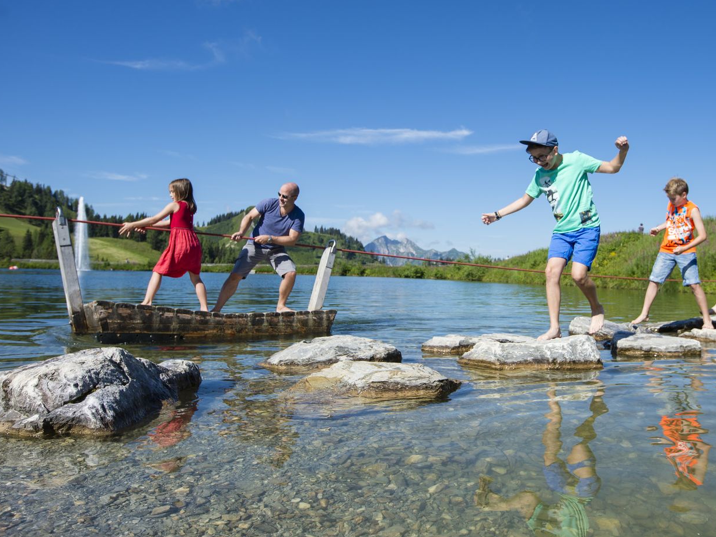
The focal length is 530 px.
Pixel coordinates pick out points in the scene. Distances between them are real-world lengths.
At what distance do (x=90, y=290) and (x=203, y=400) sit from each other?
2391 cm

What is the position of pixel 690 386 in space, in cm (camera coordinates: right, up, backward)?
(329, -117, -522)

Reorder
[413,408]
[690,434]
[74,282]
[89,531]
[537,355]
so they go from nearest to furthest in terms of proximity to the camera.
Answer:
1. [89,531]
2. [690,434]
3. [413,408]
4. [537,355]
5. [74,282]

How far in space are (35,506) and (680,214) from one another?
9755mm

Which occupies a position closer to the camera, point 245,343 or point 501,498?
point 501,498

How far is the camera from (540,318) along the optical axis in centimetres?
1365

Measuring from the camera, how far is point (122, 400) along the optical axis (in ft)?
13.1

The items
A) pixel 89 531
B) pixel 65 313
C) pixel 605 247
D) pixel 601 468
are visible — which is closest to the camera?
pixel 89 531

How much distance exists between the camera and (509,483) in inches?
112

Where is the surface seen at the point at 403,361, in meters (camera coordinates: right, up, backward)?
(0.62, -1.25, -7.14)

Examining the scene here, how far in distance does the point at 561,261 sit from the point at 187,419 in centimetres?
488

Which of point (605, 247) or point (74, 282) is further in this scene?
point (605, 247)

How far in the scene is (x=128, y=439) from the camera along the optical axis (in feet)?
11.8

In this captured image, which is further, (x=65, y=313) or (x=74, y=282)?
(x=65, y=313)

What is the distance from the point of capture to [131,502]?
261 centimetres

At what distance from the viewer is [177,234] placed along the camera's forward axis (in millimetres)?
8084

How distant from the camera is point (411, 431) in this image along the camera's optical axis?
3.79 m

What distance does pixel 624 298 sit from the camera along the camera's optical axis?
73.6 feet

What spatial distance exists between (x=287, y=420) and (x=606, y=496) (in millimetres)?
2294

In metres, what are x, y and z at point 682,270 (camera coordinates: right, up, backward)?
(5.60, -0.04, -9.11)

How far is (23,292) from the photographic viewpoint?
70.3 ft

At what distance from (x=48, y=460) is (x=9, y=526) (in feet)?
3.01

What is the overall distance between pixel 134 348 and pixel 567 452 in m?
6.36
